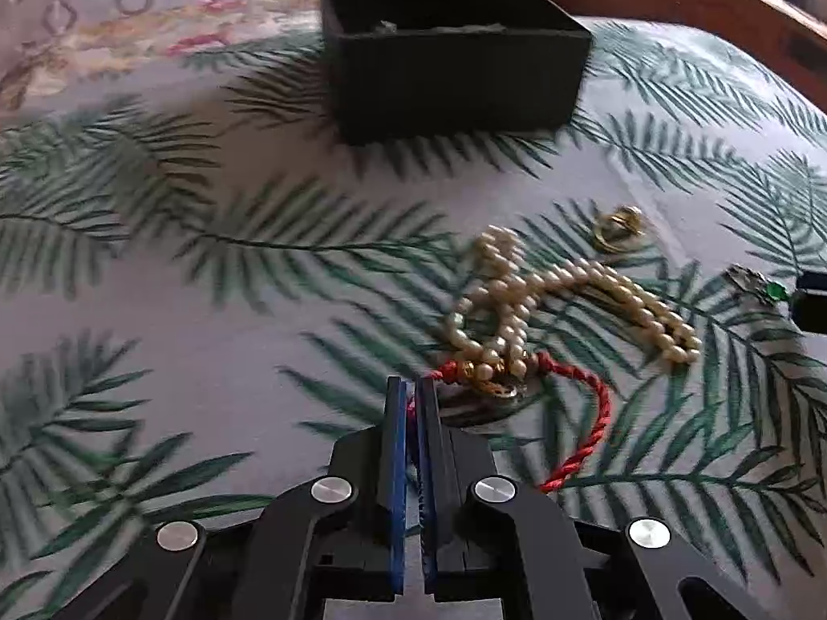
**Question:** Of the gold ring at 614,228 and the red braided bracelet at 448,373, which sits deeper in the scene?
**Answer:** The gold ring

